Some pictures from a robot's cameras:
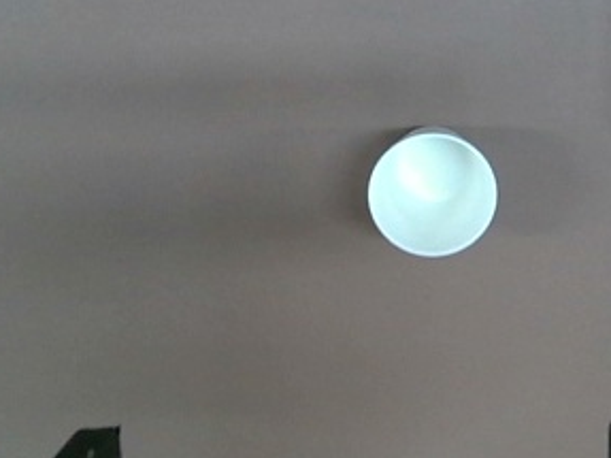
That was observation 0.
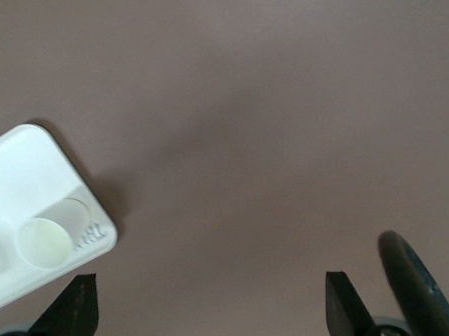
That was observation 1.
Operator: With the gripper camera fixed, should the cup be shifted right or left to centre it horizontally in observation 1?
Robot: right
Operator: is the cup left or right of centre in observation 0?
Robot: right
